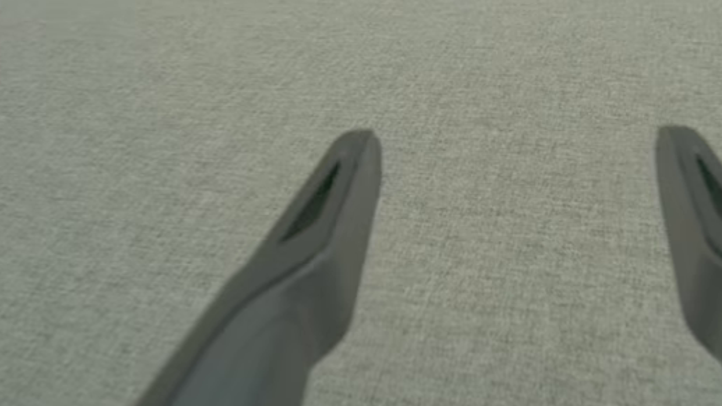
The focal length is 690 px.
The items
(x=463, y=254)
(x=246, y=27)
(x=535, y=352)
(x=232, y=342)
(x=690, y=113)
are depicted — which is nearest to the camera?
(x=232, y=342)

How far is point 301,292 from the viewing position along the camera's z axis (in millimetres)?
84

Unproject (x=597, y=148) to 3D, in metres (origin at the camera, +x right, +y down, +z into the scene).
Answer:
(0.078, -0.017, 0.221)

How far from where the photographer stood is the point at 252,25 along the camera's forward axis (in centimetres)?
34.4

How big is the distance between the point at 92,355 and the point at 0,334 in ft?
0.108

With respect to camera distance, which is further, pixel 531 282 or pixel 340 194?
pixel 531 282

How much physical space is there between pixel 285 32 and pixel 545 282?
0.638 ft

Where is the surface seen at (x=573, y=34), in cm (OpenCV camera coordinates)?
(9.1, -7.2, 28.3)

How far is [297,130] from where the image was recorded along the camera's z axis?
0.262m

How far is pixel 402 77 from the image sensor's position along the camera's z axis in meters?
0.276

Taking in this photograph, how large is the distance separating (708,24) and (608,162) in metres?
0.111

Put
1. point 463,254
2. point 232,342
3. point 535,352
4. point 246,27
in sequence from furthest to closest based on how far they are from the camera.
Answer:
point 246,27, point 463,254, point 535,352, point 232,342

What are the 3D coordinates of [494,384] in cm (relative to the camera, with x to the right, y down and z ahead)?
(3.2, 4.3, 17.1)

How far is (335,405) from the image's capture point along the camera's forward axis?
0.178m

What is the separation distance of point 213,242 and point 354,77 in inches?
3.65

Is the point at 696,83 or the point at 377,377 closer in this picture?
the point at 377,377

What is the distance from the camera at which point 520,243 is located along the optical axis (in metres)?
0.198

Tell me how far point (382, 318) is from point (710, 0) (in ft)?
0.725

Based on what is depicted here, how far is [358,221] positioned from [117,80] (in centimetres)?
25.2

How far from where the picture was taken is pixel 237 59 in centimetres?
31.4

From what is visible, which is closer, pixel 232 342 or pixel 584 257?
pixel 232 342

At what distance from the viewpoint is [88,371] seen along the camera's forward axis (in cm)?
20.4

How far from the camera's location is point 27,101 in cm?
32.1
